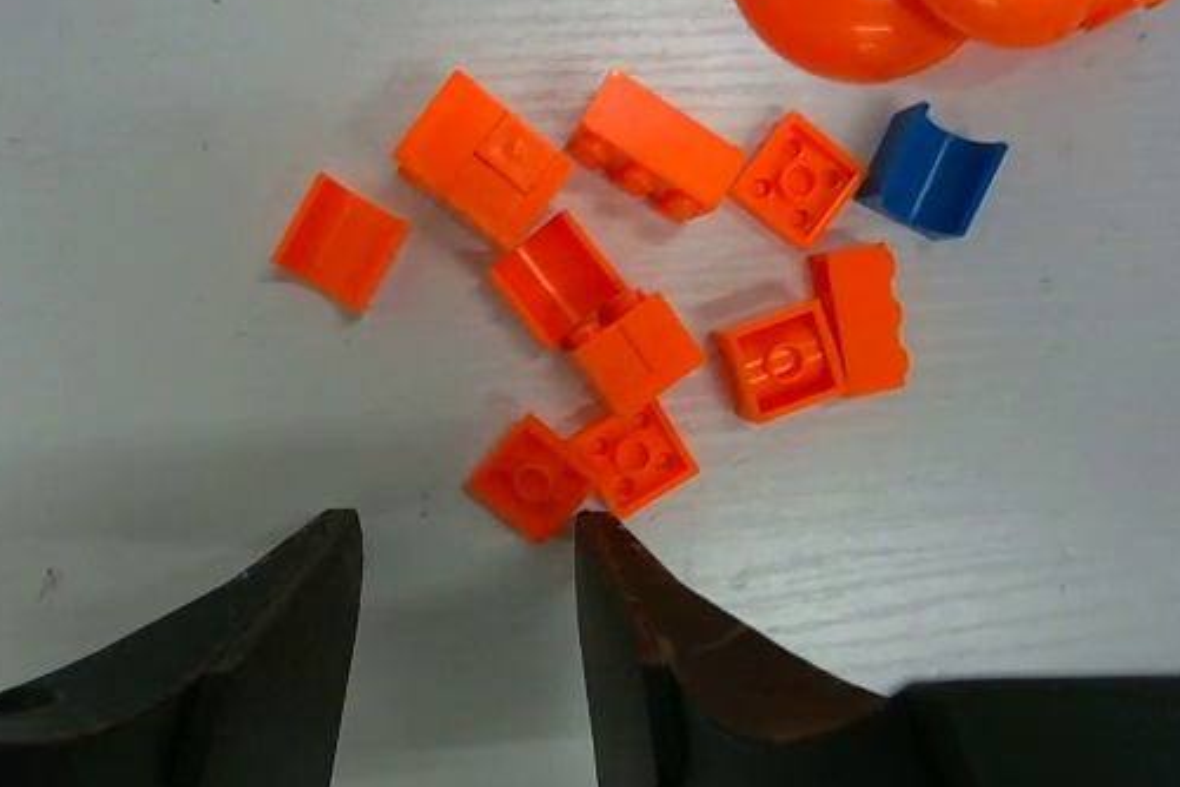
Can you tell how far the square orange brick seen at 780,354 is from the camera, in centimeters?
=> I'd estimate 14.9 cm.
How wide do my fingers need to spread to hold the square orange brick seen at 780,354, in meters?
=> About 0.017 m, judging by the image.
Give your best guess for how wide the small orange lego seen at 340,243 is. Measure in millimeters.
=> I'd estimate 16 mm.
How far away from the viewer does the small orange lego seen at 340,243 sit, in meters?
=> That's 0.142 m.
